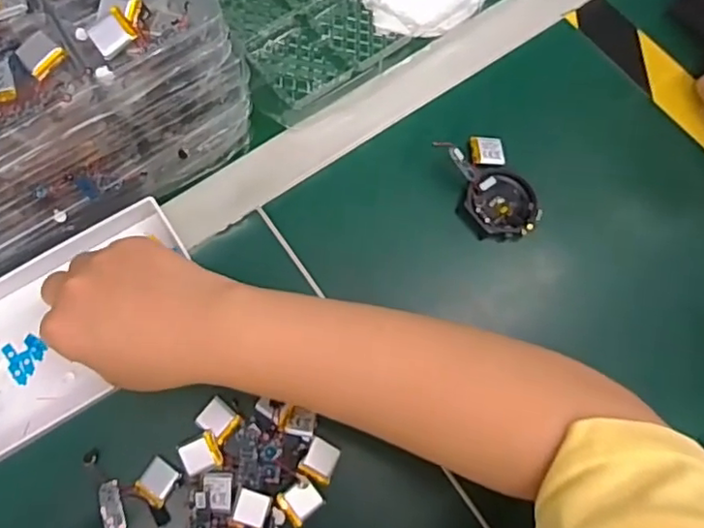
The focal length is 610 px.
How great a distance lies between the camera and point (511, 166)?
47.0 centimetres

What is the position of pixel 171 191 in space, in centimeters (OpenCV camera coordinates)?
(-13.0, -5.2, 41.4)

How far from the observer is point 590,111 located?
1.627 feet

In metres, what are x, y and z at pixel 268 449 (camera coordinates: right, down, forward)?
(-0.054, 0.111, 0.379)

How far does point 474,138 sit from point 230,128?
0.589ft

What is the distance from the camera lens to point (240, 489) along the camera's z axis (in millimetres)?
372

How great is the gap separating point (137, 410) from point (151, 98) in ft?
0.636

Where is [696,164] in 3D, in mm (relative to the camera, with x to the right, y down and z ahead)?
(244, -76, 487)

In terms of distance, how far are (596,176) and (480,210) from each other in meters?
0.096

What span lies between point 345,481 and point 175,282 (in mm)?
210

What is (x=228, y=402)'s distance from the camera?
1.281ft

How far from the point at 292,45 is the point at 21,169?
23.6cm

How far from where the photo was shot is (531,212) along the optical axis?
1.465ft

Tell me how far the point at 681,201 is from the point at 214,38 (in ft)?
1.157

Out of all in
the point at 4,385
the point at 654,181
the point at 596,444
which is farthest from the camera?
the point at 654,181

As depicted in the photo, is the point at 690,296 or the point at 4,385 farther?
the point at 690,296

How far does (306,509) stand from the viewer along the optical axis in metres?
0.379

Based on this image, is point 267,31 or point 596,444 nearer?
point 596,444

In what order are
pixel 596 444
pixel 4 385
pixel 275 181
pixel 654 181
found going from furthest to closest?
1. pixel 654 181
2. pixel 275 181
3. pixel 4 385
4. pixel 596 444

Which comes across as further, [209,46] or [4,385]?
[4,385]

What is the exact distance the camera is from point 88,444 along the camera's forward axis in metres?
0.366

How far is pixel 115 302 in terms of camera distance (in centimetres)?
29.1

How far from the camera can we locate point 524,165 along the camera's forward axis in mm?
473
